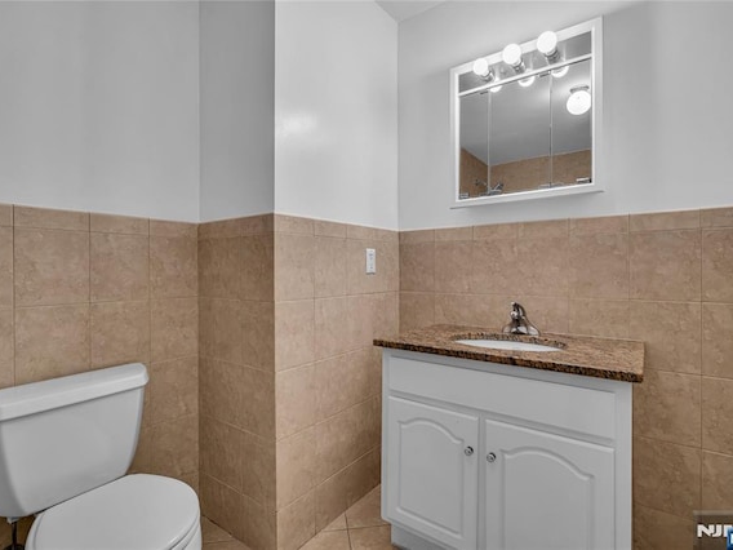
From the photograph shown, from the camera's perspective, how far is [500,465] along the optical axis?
129cm

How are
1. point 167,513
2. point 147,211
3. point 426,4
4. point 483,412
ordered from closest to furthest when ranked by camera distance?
point 167,513 < point 483,412 < point 147,211 < point 426,4

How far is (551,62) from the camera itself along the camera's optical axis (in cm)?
163

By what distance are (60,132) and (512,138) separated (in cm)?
178

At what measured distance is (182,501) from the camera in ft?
3.80

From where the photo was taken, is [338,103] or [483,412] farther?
[338,103]

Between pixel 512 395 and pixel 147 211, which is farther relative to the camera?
pixel 147 211

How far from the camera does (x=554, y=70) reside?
1632mm

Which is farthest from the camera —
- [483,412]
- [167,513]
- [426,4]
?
[426,4]

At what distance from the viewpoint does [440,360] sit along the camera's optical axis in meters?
1.41

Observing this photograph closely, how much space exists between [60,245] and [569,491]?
186cm

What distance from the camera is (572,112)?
160 cm

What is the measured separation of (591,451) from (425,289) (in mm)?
1061

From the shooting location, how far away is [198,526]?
110cm

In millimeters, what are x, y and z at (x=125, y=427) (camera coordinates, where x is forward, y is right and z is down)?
(1341, -836, 531)

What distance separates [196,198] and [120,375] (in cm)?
82

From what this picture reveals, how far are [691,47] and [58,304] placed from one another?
7.93ft

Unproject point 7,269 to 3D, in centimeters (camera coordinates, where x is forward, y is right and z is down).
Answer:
(124, -116, -2)

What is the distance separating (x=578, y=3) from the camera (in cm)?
162

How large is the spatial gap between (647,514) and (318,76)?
85.3 inches

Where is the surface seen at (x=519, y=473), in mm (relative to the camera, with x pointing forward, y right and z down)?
(1255, 492, 638)

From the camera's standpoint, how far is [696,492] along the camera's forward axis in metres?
1.38

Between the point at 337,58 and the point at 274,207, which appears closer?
the point at 274,207
